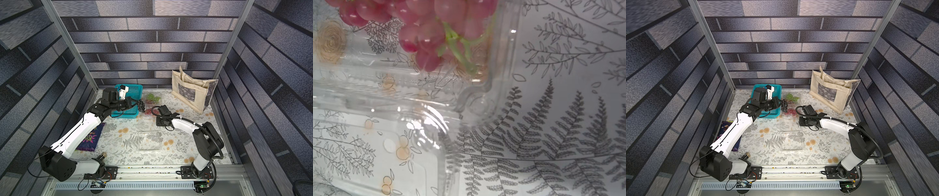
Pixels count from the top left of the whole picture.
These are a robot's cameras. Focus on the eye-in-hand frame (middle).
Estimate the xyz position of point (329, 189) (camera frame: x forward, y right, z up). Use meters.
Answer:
(0.164, -0.144, -0.088)

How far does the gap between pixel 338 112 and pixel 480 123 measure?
139mm

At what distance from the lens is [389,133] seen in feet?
0.51

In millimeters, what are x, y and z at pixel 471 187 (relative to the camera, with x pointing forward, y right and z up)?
(145, 1, -66)

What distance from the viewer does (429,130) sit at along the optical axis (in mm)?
152

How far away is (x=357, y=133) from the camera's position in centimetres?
16.2

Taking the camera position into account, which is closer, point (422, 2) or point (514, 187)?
point (422, 2)

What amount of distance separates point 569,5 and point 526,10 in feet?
0.09

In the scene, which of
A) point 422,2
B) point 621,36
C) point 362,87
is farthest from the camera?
point 362,87

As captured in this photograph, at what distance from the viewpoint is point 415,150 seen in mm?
153

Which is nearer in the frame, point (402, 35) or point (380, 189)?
point (402, 35)

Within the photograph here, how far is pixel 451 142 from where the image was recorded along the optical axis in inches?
5.85

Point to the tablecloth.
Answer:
(572, 114)

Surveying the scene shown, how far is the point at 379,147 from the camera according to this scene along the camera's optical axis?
15.8cm

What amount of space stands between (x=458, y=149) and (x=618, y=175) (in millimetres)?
103

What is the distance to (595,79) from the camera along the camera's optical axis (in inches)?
5.41

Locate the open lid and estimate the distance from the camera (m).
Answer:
(330, 157), 0.165 m

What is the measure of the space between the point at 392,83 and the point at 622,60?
0.16 metres

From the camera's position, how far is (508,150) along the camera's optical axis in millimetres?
143
